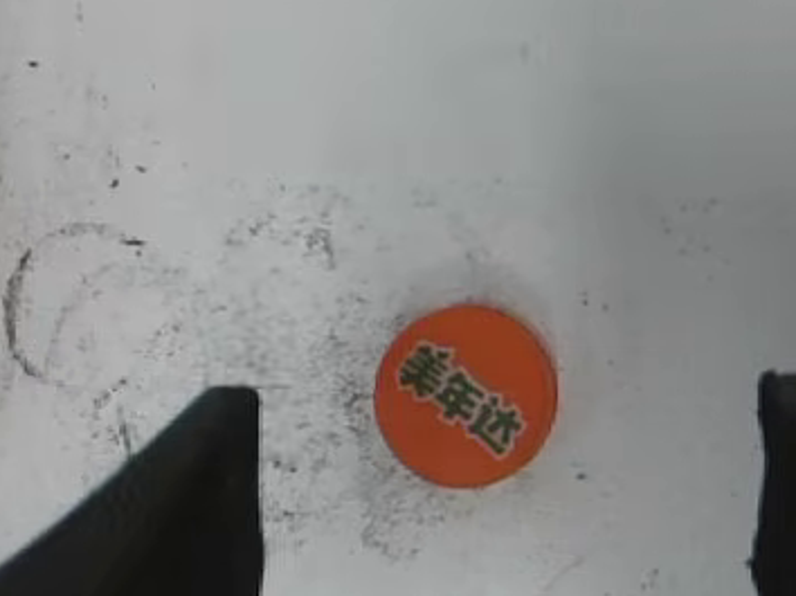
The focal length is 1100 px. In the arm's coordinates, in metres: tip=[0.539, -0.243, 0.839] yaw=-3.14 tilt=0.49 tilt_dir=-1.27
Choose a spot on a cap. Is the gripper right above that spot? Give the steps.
Cap: at (466, 394)
Where the gripper would land: (555, 413)
Offset right in the image ≈ -0.014 m
Offset up in the image ≈ 0.003 m
Image right, in the arm's axes = (cos(yaw), sin(yaw)) = (cos(-3.14), sin(-3.14)) = (-1.000, -0.002)
Image up, in the arm's axes = (-sin(yaw), cos(yaw)) = (0.002, -1.000)
Move = offset right × image right + offset up × image up = -0.014 × (-1.000, -0.002) + 0.003 × (0.002, -1.000) = (0.014, -0.003) m
New position = tip + move = (0.539, -0.243) + (0.014, -0.003) = (0.553, -0.246) m
Length of the move = √(0.014² + (-0.003)²) = 0.014 m
Lined up (within 0.02 m)? 0.014 < 0.02, so yes
